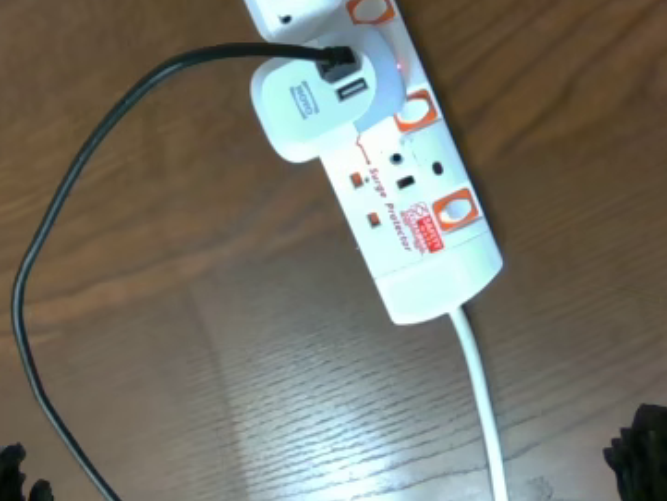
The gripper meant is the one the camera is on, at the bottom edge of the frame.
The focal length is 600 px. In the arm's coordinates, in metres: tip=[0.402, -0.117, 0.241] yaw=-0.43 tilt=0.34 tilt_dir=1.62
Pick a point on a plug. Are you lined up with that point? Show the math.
Plug: pixel (324, 100)
Spot straight below the gripper: (371, 269)
Gap right in the picture ≈ -0.021 m
Gap up in the picture ≈ 0.084 m
Picture right, in the arm's axes = (cos(yaw), sin(yaw)) = (cos(-0.43), sin(-0.43)) = (0.909, -0.417)
Picture up, in the arm's axes = (-sin(yaw), cos(yaw)) = (0.417, 0.909)
Move = gap right × picture right + gap up × picture up = -0.021 × (0.909, -0.417) + 0.084 × (0.417, 0.909) = (0.016, 0.085) m
Target = tip + move = (0.402, -0.117) + (0.016, 0.085) = (0.418, -0.032) m
Distance to move = √(0.016² + 0.085²) = 0.086 m
Lined up (within 0.02 m)? 0.086 ≥ 0.02, so no
